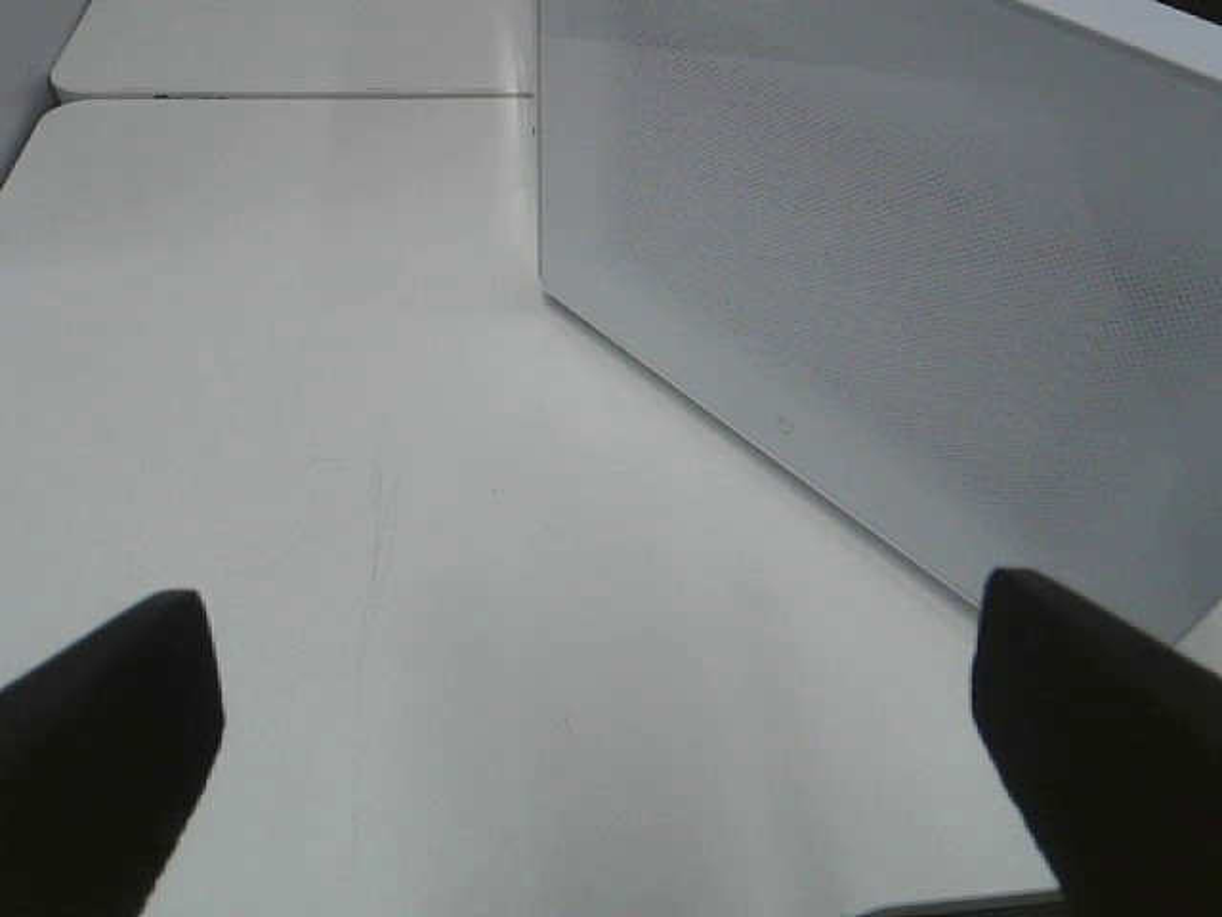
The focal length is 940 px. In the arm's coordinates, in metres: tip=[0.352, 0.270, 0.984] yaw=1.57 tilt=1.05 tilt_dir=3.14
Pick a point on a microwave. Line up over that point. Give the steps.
Microwave: at (860, 287)
Where the gripper would land: below the picture
Error right in the picture ≈ 0.102 m
Error up in the picture ≈ 0.218 m
Picture right, in the arm's axes = (cos(yaw), sin(yaw)) = (cos(1.57), sin(1.57)) = (0.001, 1.000)
Picture up, in the arm's axes = (-sin(yaw), cos(yaw)) = (-1.000, 0.001)
Move = error right · picture right + error up · picture up = 0.102 · (0.001, 1.000) + 0.218 · (-1.000, 0.001) = (-0.218, 0.102) m
Goal = tip + move = (0.352, 0.270) + (-0.218, 0.102) = (0.134, 0.372) m
Distance to move = √((-0.218)² + 0.102²) = 0.241 m
Lined up already (within 0.02 m)? 0.241 ≥ 0.02, so no
